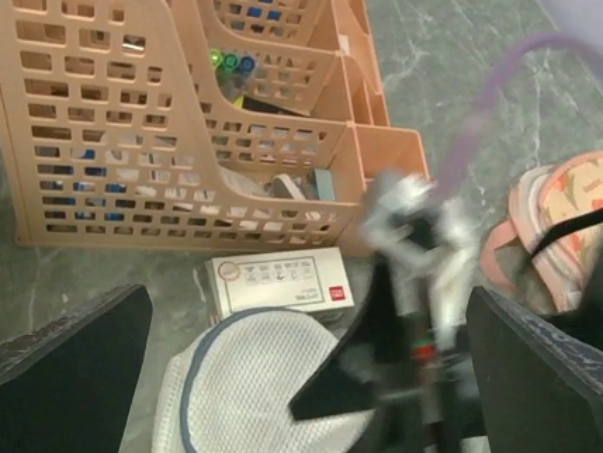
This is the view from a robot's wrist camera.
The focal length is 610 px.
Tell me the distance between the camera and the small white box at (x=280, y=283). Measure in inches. 19.3in
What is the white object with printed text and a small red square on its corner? A small white box
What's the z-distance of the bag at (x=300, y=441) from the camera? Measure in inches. 16.7in
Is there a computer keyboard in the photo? No, there isn't one.
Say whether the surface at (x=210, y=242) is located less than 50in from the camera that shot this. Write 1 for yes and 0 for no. 1
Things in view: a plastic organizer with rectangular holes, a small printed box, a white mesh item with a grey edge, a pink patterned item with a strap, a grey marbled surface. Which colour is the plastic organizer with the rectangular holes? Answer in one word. Orange
